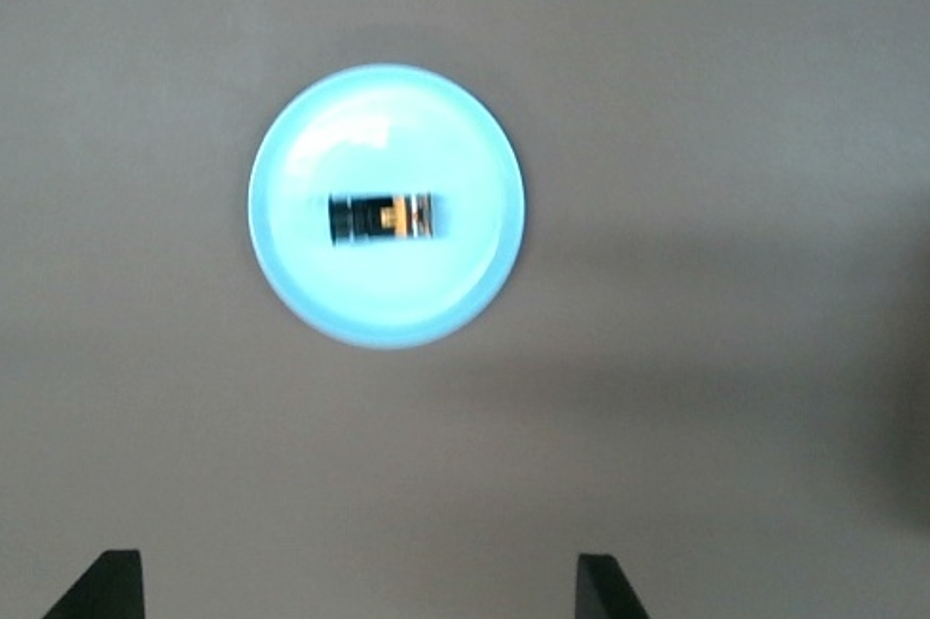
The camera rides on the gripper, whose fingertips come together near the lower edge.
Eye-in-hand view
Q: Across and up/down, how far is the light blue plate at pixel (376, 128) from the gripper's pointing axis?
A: left 0.4 in, up 6.2 in
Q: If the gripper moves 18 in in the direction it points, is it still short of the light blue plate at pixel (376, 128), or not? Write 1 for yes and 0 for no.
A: 0
